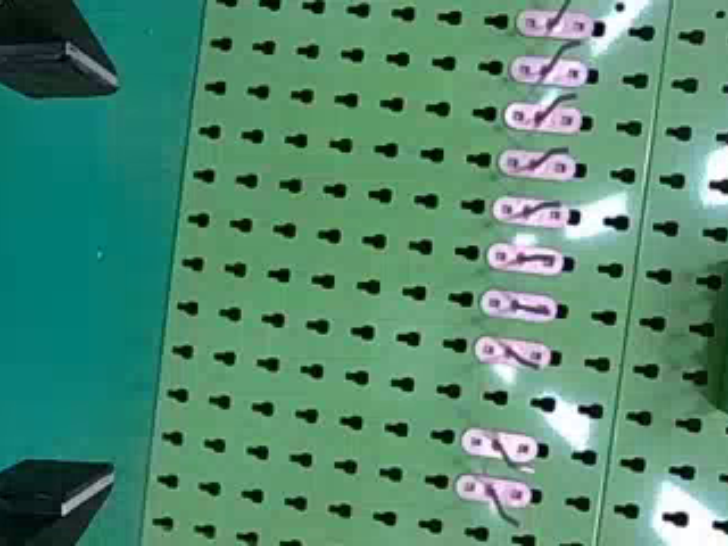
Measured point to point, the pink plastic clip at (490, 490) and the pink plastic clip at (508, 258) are 305 mm apart.
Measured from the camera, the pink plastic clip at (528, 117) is 640 mm away.
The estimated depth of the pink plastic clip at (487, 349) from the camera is 641 mm.
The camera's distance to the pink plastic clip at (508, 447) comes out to 637 mm.
